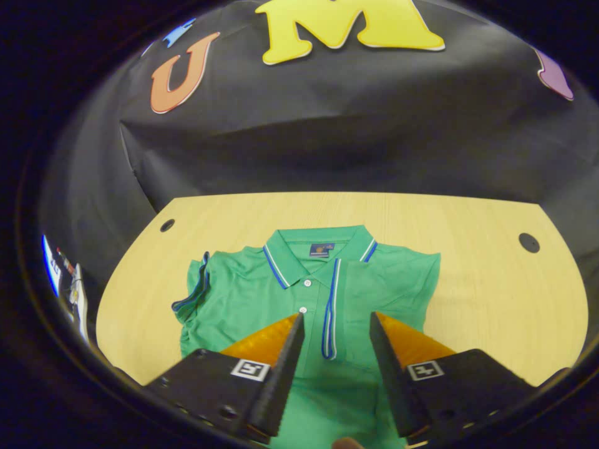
### So how far away from us is the collar at pixel (x=318, y=249) in this picture? (in millimeters) Number only.
287

### From this vantage point, how far off is the shirt at pixel (x=249, y=293)? (in millimeters) Number only.
247

### Where along the depth axis is the spot at (x=426, y=252), counting from the camera? (in millimeters) Number only.
236

### Is the spot at (x=341, y=123) or is the spot at (x=236, y=320) the farther one from the camera?
spot at (x=341, y=123)

### When you look at this photo, can you tell me which of the two, the spot at (x=331, y=248) or the spot at (x=243, y=333), is positioned farther away from the camera that took it?
spot at (x=331, y=248)

